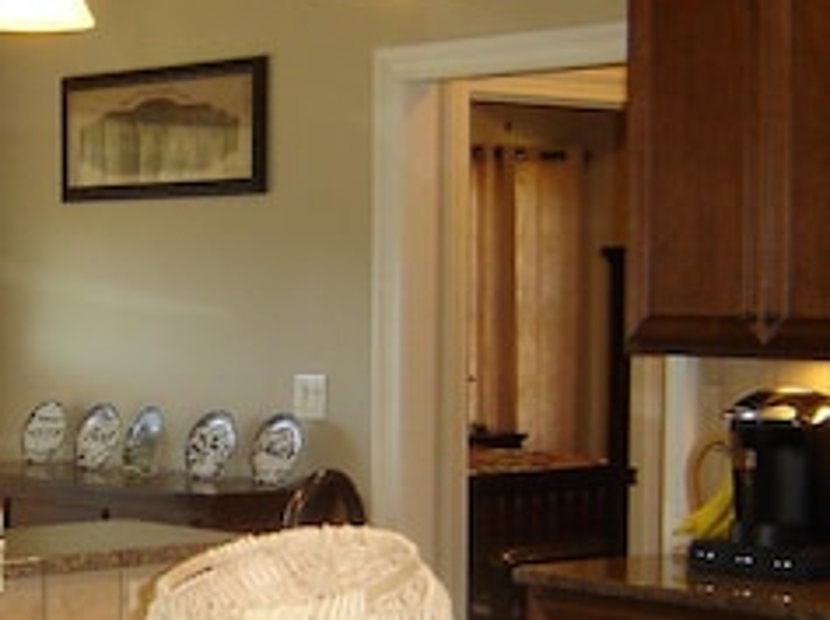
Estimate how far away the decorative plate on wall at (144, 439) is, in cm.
687.9
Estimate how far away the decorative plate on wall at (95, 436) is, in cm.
705.5
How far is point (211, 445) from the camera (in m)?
6.617
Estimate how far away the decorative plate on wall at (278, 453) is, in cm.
640.2
